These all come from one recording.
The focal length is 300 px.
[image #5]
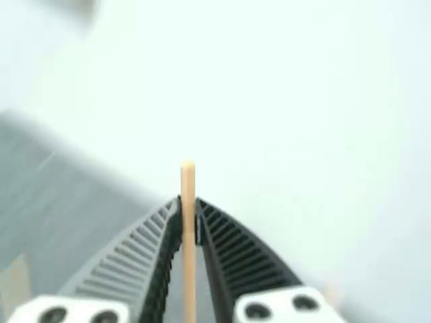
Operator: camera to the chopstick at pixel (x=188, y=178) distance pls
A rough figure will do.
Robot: Roughly 13 cm.
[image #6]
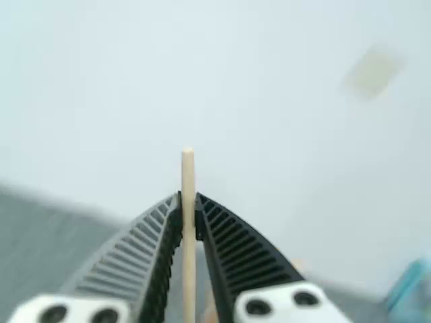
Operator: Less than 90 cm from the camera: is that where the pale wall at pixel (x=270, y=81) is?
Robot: Yep.
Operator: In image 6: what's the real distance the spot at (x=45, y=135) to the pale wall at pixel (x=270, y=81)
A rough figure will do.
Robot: approx 38 cm
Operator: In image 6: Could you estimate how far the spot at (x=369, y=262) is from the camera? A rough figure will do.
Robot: I'd say 67 cm.
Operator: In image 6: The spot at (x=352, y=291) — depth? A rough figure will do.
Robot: Looks like 68 cm.
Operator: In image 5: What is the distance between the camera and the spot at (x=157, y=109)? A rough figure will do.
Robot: Maybe 47 cm.
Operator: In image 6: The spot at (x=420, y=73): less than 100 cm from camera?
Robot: Yep.
